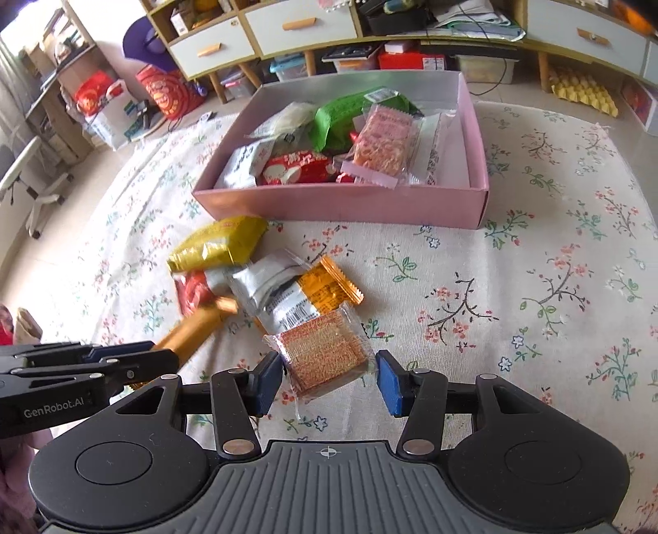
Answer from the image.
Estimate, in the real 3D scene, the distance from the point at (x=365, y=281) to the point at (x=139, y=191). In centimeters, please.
Best guess: 37.5 cm.
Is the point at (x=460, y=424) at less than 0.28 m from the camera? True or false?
true
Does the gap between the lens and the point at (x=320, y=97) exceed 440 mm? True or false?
false
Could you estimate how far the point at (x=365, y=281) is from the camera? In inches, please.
8.7 in or so.
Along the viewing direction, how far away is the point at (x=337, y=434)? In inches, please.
Depth: 6.9 in.
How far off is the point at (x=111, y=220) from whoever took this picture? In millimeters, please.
The depth is 368 mm.
